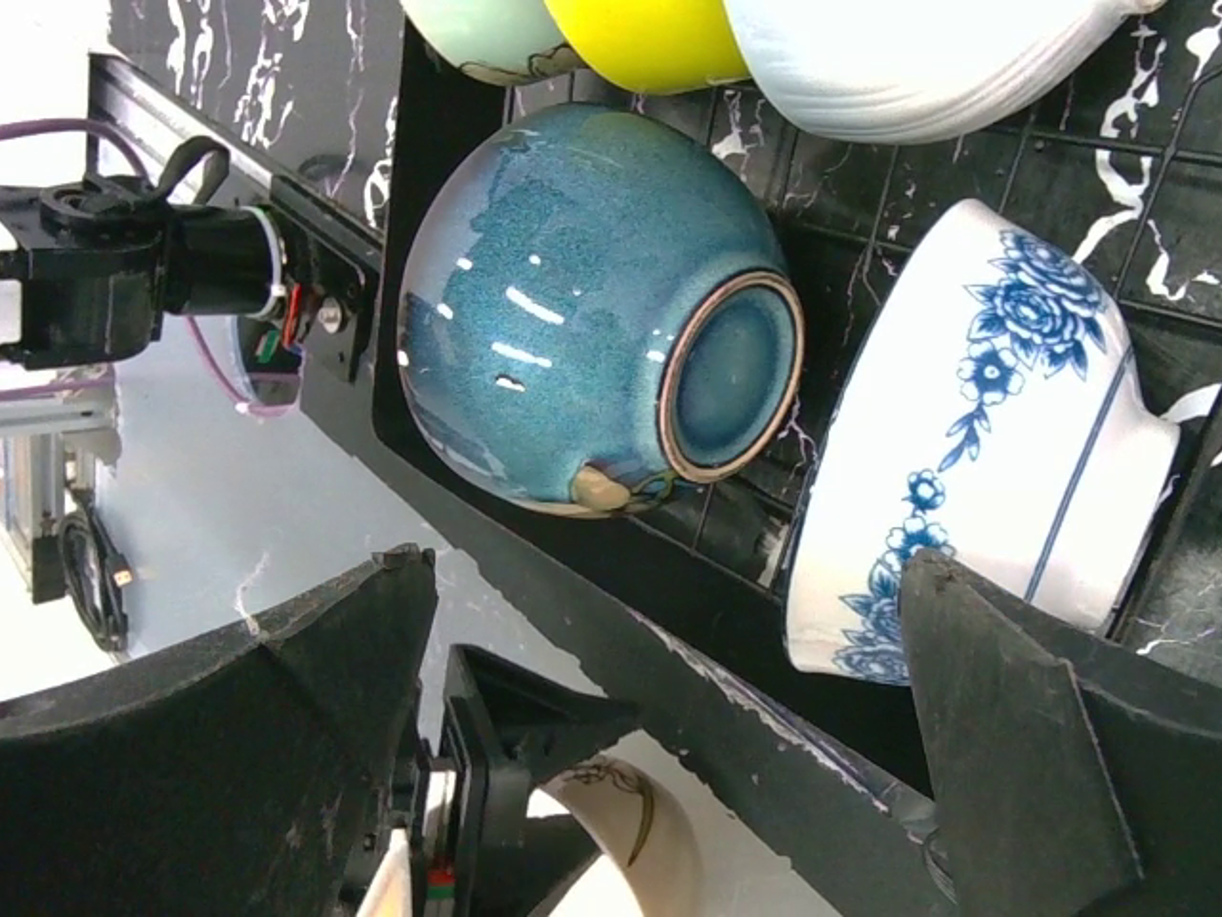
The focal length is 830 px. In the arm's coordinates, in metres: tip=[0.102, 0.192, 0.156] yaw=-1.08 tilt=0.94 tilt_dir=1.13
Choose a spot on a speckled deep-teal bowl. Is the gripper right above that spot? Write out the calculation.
Speckled deep-teal bowl: pixel (604, 319)
Spot straight below the gripper: (967, 460)
Gap right in the picture: about -0.048 m
Gap up in the picture: about 0.045 m
Picture right, in the arm's axes = (cos(yaw), sin(yaw)) = (cos(-1.08), sin(-1.08)) = (0.471, -0.882)
Picture up, in the arm's axes = (-sin(yaw), cos(yaw)) = (0.882, 0.471)
Move = gap right * picture right + gap up * picture up = -0.048 * (0.471, -0.882) + 0.045 * (0.882, 0.471) = (0.017, 0.064) m
Target = tip + move = (0.102, 0.192) + (0.017, 0.064) = (0.119, 0.256) m
Distance to move = sqrt(0.017^2 + 0.064^2) = 0.066 m
Lined up (within 0.02 m)? 0.066 >= 0.02, so no
